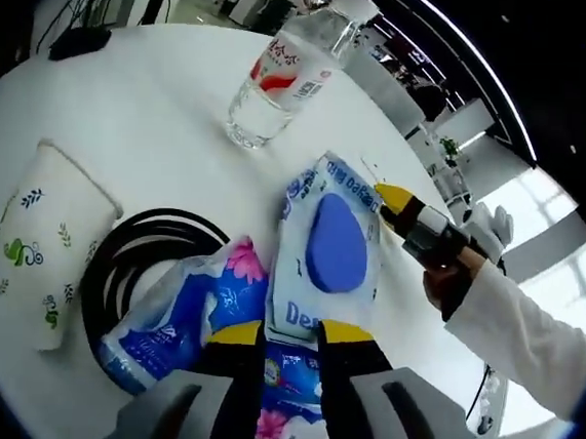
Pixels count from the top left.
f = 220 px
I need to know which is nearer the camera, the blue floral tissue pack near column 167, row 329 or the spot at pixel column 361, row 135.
the blue floral tissue pack near column 167, row 329
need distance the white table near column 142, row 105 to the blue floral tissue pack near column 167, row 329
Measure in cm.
My estimate is 19.2 centimeters.
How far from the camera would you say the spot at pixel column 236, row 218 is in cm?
Approximately 16.1 centimeters.
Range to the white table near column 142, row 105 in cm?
Its depth is about 14.5 centimeters.
